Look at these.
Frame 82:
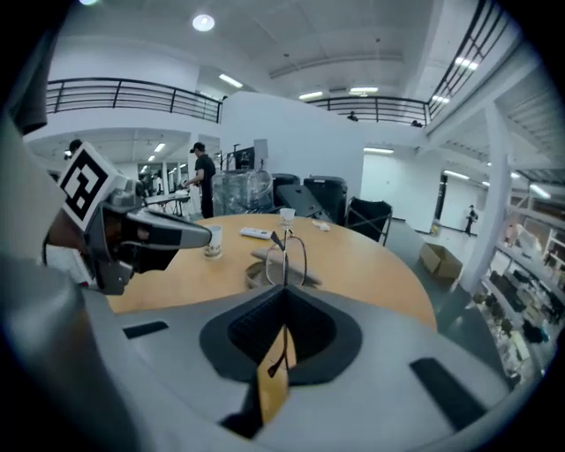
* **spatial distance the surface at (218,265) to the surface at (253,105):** 388 cm
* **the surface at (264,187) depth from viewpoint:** 144 cm
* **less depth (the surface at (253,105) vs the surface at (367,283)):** the surface at (367,283)
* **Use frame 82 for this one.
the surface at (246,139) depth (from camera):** 296 cm
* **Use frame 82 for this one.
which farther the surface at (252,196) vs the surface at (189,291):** the surface at (252,196)
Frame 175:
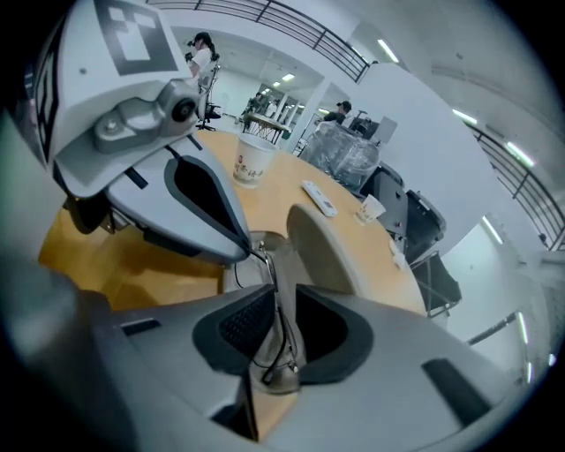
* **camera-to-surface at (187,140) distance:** 8 cm
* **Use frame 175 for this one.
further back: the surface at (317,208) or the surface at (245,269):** the surface at (317,208)
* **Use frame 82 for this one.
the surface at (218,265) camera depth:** 33 cm
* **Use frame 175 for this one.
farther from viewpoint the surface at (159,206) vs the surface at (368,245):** the surface at (368,245)
